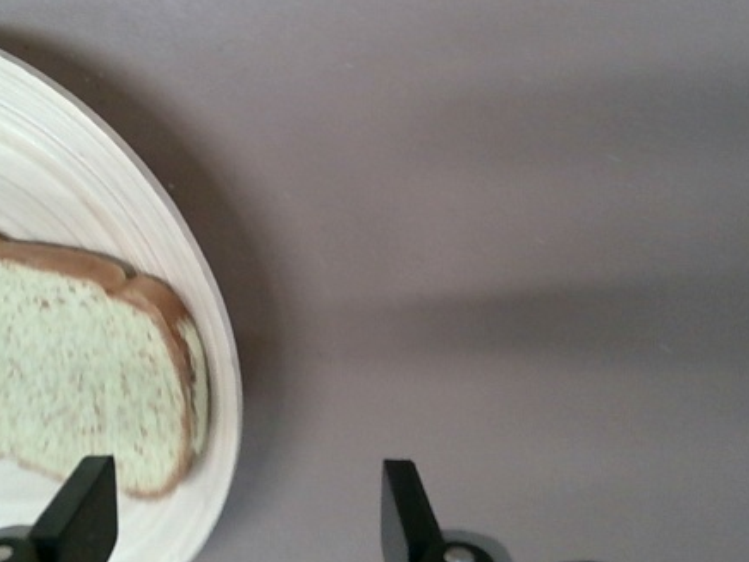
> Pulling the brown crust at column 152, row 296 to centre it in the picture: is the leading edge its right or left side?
Right
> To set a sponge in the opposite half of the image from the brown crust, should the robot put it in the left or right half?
Right
